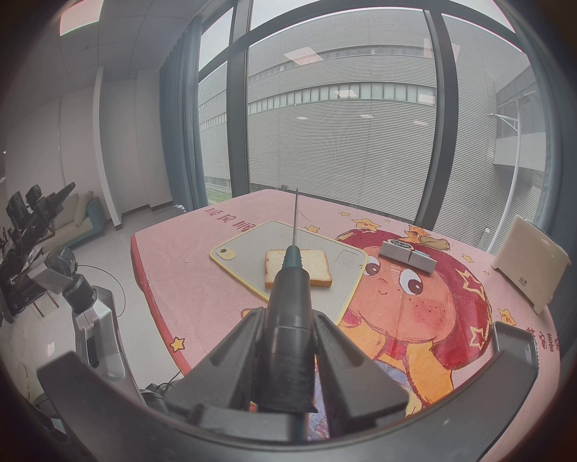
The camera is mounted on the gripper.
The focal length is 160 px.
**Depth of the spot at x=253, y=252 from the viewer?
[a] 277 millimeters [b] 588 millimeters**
a

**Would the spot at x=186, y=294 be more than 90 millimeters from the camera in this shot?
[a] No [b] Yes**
b

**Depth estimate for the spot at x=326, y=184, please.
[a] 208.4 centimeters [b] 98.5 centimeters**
b

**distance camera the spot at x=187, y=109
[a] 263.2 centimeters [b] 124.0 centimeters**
b

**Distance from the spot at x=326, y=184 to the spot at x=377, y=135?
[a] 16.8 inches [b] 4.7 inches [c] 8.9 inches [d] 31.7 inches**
a

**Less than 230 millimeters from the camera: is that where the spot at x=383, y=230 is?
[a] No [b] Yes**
a

